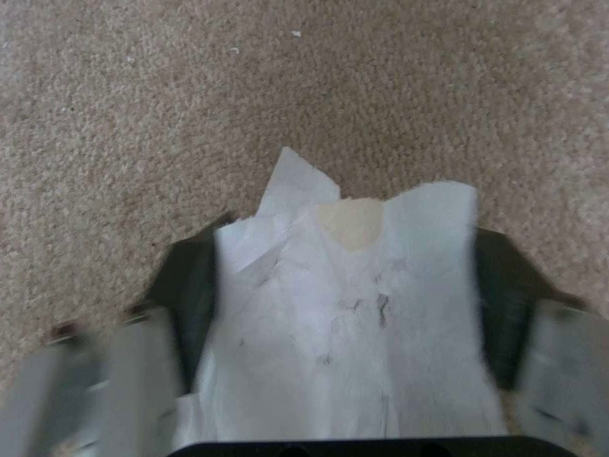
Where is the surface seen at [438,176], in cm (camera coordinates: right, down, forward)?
(5.4, -1.6, 13.1)

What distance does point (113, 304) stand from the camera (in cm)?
13.2

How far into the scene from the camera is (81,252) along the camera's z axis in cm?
13.9

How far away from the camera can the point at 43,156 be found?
15.1 centimetres

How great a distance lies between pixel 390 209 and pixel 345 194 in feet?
0.068

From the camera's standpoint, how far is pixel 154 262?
13.4cm

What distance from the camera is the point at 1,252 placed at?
142 mm

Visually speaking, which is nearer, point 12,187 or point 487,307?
point 487,307

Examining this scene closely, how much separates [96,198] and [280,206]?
8.5 cm

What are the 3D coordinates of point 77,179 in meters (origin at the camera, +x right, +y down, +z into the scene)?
(-0.105, -0.017, 0.147)

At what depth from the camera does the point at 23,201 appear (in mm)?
147

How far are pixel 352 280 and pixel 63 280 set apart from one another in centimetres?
12.3

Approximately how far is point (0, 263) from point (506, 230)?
21.4cm

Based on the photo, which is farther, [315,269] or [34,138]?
[34,138]

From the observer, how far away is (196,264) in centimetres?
9.5

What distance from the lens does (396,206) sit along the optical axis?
4.65 inches

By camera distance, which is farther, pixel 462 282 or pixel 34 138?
pixel 34 138

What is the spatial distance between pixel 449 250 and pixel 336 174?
1.95 inches

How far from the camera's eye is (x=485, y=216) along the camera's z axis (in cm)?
12.6

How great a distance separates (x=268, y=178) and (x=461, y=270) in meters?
0.078

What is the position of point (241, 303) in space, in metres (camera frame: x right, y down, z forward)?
(-0.022, 0.020, 0.115)
